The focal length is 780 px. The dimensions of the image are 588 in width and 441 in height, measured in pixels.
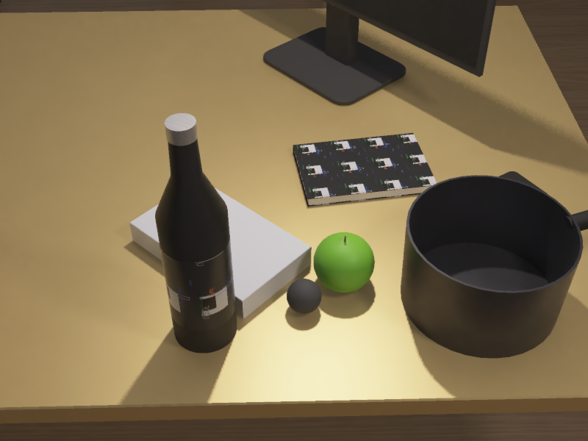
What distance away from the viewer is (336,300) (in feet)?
3.184

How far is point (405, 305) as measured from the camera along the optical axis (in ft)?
3.125

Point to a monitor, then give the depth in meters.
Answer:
(370, 68), 1.363 meters

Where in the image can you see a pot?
(488, 254)

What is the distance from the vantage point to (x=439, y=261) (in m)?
1.016

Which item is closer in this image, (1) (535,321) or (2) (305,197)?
(1) (535,321)

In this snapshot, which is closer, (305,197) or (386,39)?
(305,197)

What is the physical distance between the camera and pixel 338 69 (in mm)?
1361

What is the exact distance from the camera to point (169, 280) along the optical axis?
84.7cm

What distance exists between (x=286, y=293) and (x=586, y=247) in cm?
40.9

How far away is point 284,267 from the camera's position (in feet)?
3.178

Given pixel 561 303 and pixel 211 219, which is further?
pixel 561 303

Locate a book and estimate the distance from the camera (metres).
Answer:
[361, 169], 1.144 metres

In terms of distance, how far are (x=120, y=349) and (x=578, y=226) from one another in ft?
1.827

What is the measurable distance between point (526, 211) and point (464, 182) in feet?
0.285

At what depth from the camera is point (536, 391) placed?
869 mm

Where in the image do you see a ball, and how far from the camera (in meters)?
(303, 296), 0.926 meters

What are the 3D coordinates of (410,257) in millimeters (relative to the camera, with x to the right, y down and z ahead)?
(134, 43, 896)

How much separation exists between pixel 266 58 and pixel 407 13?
0.302m

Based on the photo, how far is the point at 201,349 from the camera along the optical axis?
0.906 meters

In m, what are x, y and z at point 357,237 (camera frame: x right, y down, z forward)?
(0.079, 0.021, 0.959)
